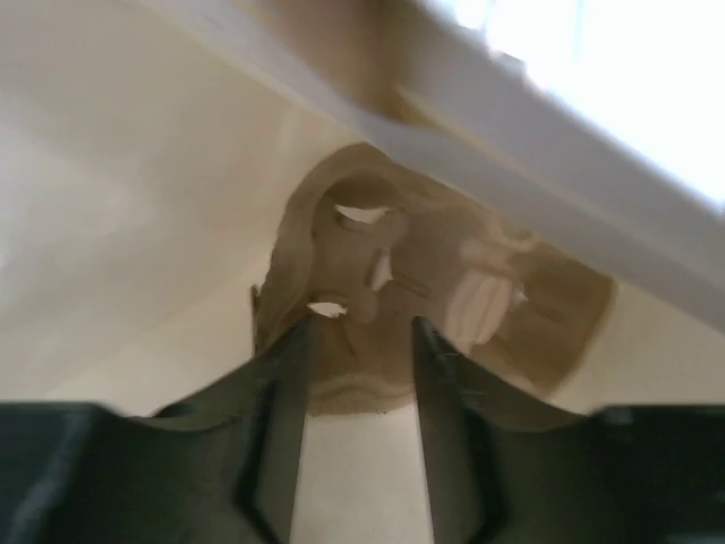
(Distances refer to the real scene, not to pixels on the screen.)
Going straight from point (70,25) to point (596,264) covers 0.34m.
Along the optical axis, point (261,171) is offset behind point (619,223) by 0.12m.
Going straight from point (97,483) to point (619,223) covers 0.18m.
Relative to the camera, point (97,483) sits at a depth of 0.04m.
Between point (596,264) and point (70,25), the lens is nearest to point (596,264).
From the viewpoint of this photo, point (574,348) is 0.19m away.
